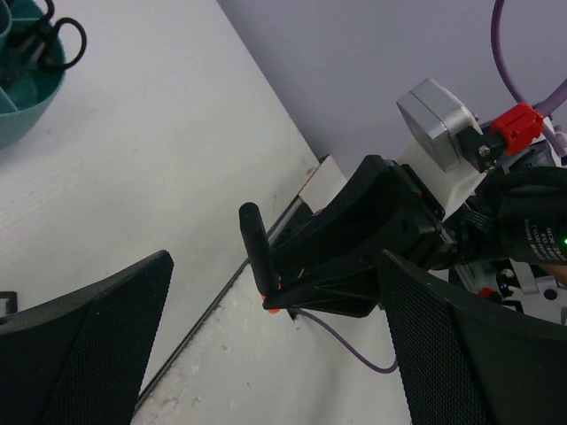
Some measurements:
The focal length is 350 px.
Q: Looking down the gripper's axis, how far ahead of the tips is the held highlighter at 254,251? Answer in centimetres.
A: 4.5 cm.
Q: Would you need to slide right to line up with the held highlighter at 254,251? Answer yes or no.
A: No.
